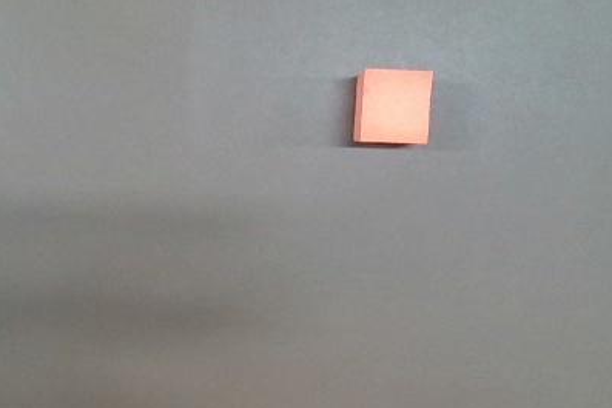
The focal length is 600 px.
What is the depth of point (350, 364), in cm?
64.2
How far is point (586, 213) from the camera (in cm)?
58.4
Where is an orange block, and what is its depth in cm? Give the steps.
Location: (392, 97)
Edge pixels: (391, 144), (395, 70)
Size in the image = √((395 - 391)² + (144 - 70)²) = 74 px
True size ≈ 6.4 cm
Depth = focal length · true size / size in the image = 600 · 6.4 / 74 = 51.9 cm
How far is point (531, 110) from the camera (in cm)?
56.5
